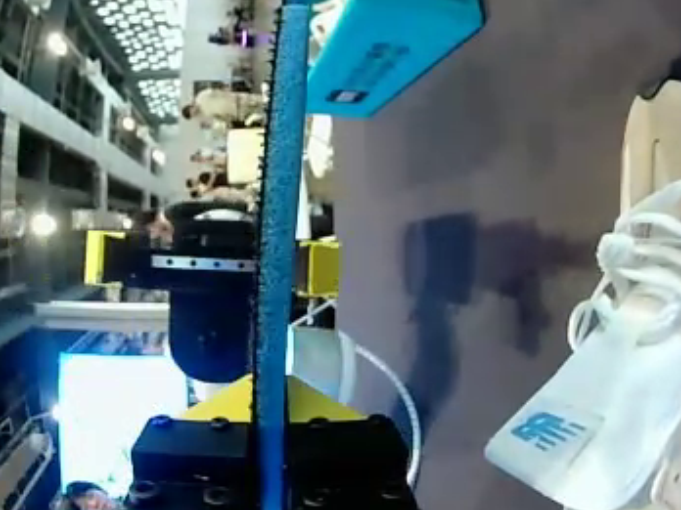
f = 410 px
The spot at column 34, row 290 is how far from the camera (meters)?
6.208 meters
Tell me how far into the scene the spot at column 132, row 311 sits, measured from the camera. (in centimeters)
650.8 centimeters
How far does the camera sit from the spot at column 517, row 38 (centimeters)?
31.3 centimeters
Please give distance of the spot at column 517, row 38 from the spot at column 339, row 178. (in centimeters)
59.2 centimeters
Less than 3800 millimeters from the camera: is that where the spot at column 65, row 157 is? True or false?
false
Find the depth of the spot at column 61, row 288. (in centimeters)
680.8 centimeters
